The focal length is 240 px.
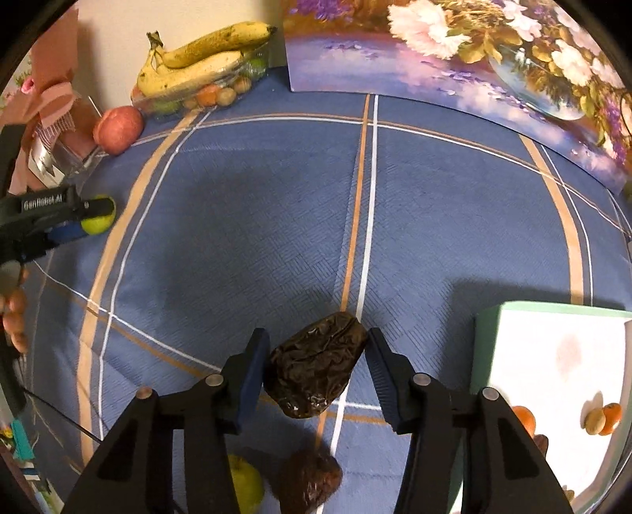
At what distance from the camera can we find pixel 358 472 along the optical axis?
10.4 cm

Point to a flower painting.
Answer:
(474, 59)

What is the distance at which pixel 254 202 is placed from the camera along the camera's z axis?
170 mm

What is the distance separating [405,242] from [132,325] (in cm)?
21.1

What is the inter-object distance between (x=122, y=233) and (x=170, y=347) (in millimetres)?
133

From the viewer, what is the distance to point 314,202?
164mm

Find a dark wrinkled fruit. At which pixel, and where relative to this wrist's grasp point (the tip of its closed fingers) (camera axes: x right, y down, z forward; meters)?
(316,364), offset (0.000, 0.002, -0.034)

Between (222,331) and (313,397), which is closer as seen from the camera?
(313,397)

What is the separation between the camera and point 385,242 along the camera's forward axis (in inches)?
5.85

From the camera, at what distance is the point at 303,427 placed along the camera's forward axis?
118mm

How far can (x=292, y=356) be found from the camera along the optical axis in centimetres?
9.7

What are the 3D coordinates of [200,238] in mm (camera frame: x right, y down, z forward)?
(-86, -25, 165)

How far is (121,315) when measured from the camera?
5.97 inches

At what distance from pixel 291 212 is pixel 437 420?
14.7 cm

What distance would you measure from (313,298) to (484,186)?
0.17 metres

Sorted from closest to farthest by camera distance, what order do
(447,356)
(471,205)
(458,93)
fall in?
(447,356), (471,205), (458,93)

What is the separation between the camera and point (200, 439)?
49 mm

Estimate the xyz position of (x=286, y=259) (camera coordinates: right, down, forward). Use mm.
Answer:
(-18, -7, 152)

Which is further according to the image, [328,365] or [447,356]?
[447,356]
